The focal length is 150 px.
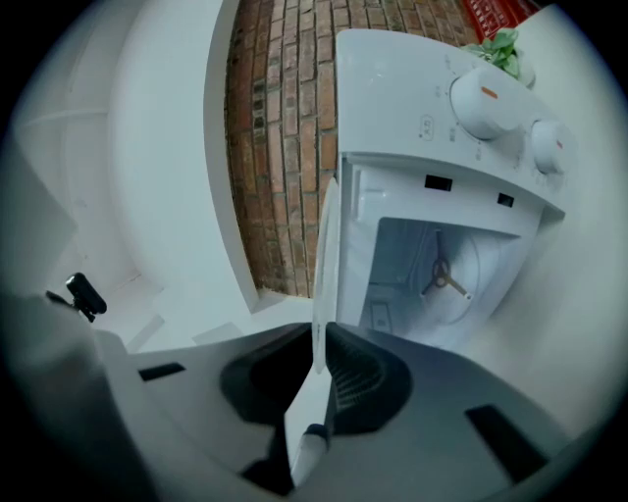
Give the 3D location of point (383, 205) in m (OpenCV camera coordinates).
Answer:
(0.050, -0.034, 0.105)

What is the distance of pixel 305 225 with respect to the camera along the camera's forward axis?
1.716 ft

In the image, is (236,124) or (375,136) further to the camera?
(236,124)

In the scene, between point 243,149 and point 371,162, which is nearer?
point 371,162

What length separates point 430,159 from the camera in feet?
0.198

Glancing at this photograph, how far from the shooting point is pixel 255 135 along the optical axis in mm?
411

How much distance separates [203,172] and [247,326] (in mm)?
634

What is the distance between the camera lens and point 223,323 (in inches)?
22.59

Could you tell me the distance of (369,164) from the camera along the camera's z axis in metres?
0.087

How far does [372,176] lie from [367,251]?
61 mm

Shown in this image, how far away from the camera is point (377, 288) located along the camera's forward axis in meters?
0.437

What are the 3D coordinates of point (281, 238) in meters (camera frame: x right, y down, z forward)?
(-0.146, -0.046, 0.573)

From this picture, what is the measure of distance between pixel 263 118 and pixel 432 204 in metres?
0.562

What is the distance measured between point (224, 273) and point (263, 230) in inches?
9.20

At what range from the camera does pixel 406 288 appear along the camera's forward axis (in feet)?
1.315

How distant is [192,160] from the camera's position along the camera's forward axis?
1.113 feet

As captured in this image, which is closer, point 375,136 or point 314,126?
point 375,136
